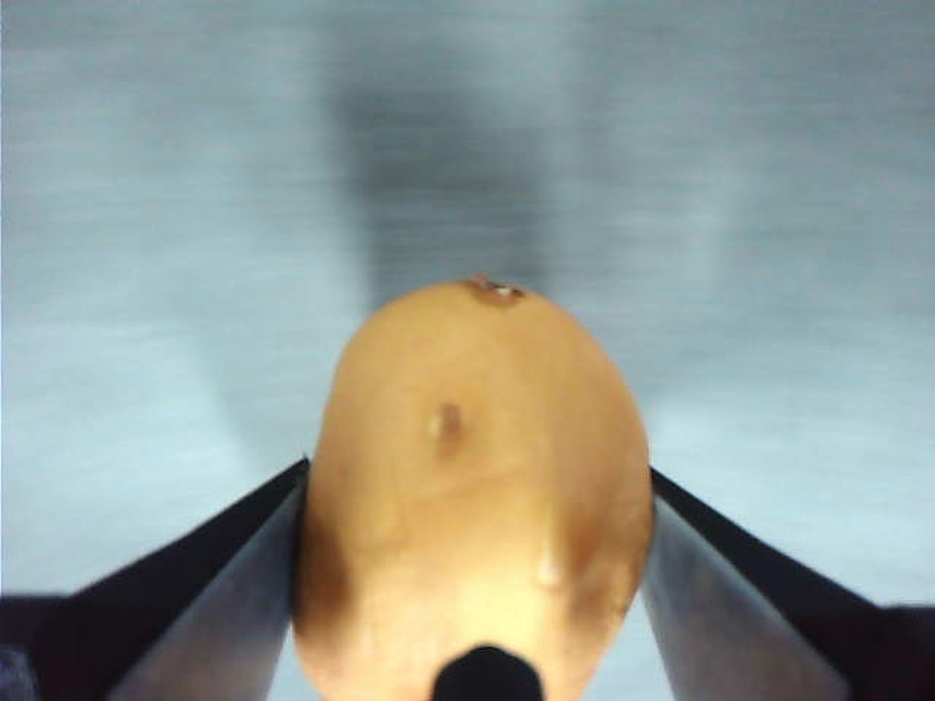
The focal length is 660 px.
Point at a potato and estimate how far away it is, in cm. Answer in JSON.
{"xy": [478, 507], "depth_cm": 8.3}
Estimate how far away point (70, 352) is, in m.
0.163
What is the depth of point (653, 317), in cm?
14.3
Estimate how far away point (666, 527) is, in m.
0.108
